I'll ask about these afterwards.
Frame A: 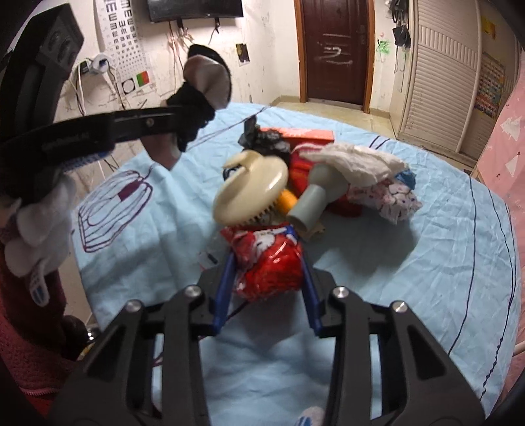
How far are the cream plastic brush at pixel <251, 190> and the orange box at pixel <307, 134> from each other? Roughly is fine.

Estimated: 5 inches.

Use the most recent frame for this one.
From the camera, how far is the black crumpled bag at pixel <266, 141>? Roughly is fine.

Approximately 7 inches.

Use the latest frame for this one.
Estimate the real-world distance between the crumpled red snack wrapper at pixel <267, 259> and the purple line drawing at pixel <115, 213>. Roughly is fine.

Approximately 8 inches.

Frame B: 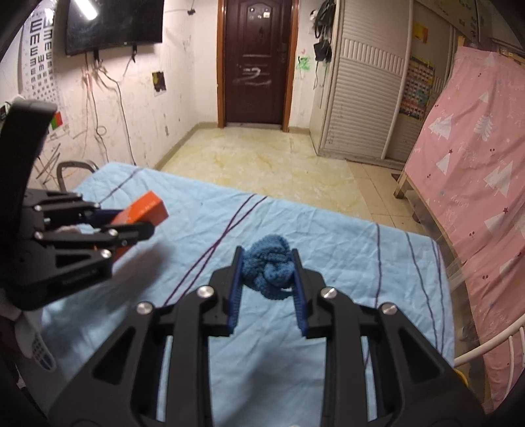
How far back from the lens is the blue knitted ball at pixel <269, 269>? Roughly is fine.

Depth: 4 inches.

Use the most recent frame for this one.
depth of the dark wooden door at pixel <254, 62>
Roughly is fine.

Around 76 inches.

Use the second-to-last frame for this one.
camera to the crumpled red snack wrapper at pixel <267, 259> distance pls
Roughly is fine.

4 inches from the camera.

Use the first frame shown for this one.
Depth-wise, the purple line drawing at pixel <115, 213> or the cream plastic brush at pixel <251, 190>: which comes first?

The cream plastic brush is the nearer one.

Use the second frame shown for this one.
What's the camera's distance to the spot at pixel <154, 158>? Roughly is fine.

Close to 60 inches.

